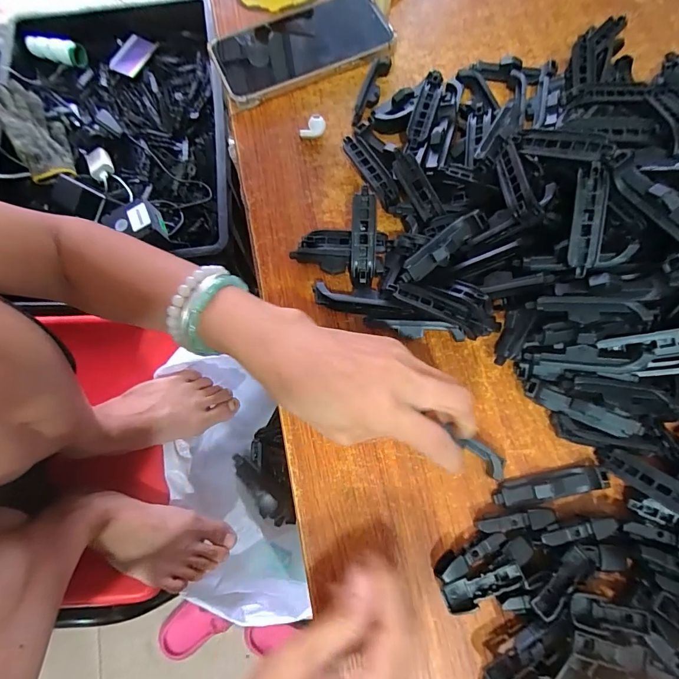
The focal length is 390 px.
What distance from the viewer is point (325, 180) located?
347 mm

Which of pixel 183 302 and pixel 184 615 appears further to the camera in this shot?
pixel 184 615

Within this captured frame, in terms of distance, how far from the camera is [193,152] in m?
0.763

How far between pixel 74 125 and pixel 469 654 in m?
1.000

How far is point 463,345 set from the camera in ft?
1.005

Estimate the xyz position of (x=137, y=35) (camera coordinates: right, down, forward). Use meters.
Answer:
(-0.430, -0.646, 0.837)

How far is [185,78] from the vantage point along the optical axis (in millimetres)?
819

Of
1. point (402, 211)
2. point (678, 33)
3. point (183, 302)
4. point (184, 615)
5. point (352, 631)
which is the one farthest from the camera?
point (184, 615)

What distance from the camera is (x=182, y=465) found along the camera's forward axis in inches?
18.85

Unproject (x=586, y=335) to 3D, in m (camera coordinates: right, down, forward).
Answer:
(0.166, -0.003, 0.266)

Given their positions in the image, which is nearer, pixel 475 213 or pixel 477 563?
pixel 477 563

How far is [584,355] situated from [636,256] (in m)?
0.074

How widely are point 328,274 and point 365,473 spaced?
15.6cm

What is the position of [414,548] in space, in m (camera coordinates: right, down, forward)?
(0.051, 0.142, 0.267)

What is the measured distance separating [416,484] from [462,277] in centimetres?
15.9

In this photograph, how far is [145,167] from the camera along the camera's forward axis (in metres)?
0.758

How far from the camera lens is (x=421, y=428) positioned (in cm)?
20.7

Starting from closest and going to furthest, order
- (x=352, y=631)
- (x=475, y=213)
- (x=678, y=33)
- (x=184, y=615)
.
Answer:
(x=352, y=631), (x=475, y=213), (x=678, y=33), (x=184, y=615)

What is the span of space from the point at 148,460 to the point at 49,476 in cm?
9.8

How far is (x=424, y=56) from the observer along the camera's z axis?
389 mm

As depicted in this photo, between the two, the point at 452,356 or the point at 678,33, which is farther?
the point at 678,33

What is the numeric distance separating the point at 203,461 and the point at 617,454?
0.508m

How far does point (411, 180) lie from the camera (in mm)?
310
